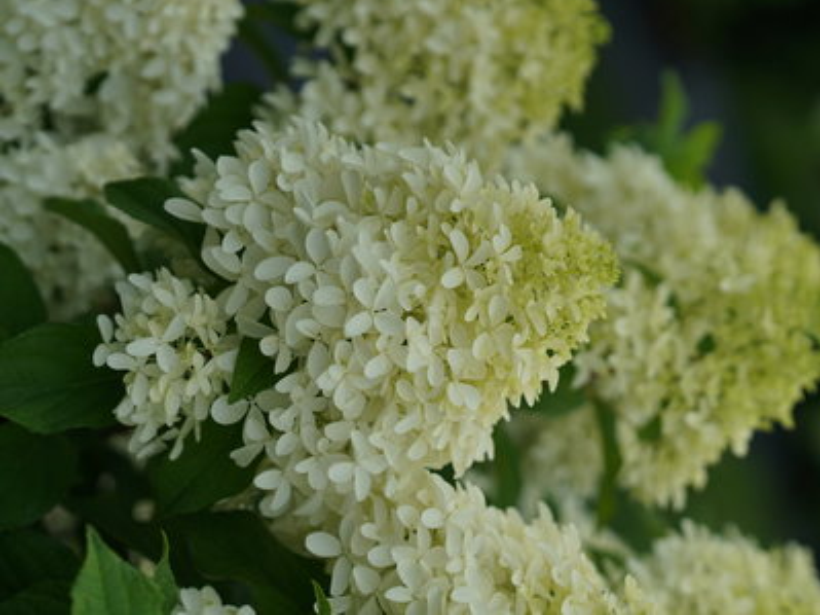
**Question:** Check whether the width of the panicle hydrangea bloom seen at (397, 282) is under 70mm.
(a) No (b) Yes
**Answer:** (a)

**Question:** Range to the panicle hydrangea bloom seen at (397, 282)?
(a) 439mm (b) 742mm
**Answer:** (b)

